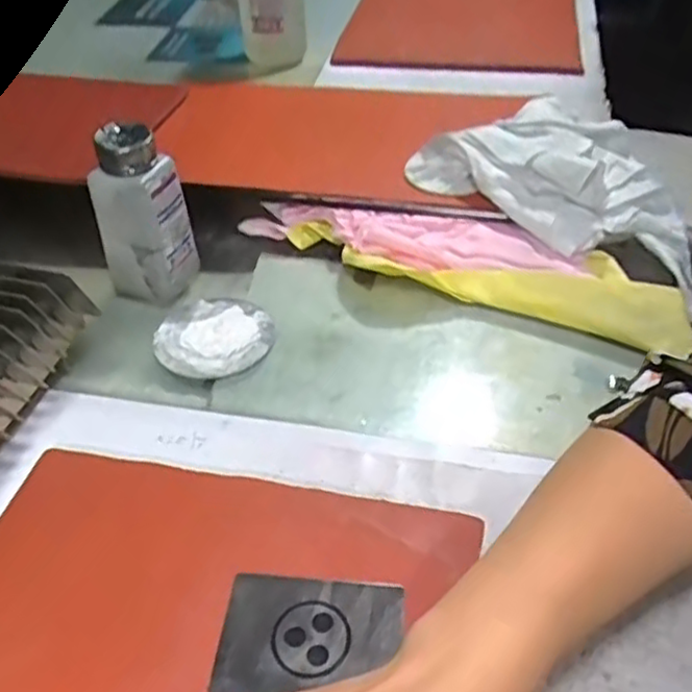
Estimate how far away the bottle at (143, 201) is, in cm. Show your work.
Opposite edges: (119, 122), (163, 304)
Actual size ≈ 13.8 cm
Size in the image = sqrt((163 - 119)^2 + (304 - 122)^2) = 187 px
Focal length ≈ 730 px
Distance from the camera = focal length * actual size / size in the image = 730 * 13.8 / 187 = 53.9 cm
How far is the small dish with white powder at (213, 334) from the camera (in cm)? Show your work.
Opposite edges: (152, 341), (275, 341)
Actual size ≈ 8.9 cm
Size in the image = 275 - 152 = 123 px
Distance from the camera = focal length * actual size / size in the image = 730 * 8.9 / 123 = 52.8 cm
